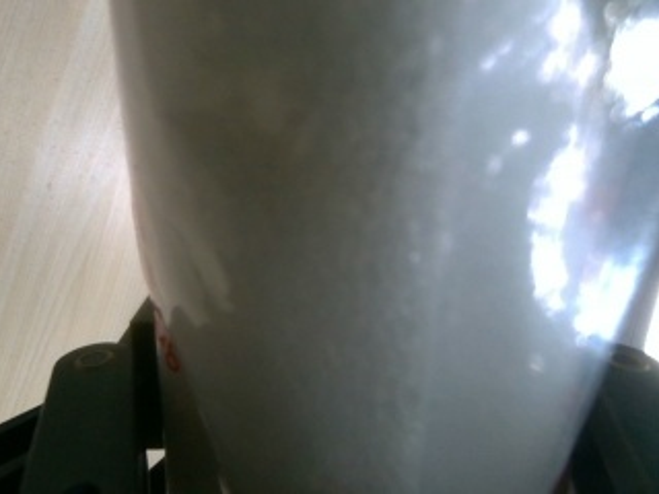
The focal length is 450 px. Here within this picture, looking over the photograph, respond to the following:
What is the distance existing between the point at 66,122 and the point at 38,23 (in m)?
0.05

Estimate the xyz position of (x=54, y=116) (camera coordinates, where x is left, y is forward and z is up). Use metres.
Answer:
(0.134, 0.205, 0.064)

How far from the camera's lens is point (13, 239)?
0.20 metres

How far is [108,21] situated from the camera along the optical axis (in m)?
0.22

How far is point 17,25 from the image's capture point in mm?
171

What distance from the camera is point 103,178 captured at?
0.850 ft

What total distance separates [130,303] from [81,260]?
0.284 feet

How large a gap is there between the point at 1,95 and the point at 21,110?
1.3 centimetres

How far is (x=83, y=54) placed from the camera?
21.3 cm

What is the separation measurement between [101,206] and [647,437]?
0.28 meters

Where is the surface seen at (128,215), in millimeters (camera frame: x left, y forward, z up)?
(140, 299, 22)

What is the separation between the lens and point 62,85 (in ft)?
0.67

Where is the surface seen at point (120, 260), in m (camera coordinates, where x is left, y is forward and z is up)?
(0.149, 0.306, -0.010)

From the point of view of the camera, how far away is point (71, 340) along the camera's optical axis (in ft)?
0.90

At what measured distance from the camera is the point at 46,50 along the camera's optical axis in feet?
0.62

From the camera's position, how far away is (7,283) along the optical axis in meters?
0.20
